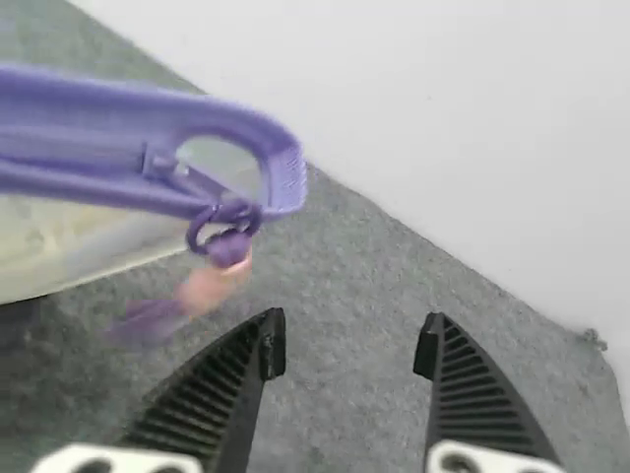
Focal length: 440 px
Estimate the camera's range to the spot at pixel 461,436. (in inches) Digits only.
3.2
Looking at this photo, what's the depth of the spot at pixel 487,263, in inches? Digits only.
22.9
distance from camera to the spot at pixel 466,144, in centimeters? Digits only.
48.5
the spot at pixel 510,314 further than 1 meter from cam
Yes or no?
No
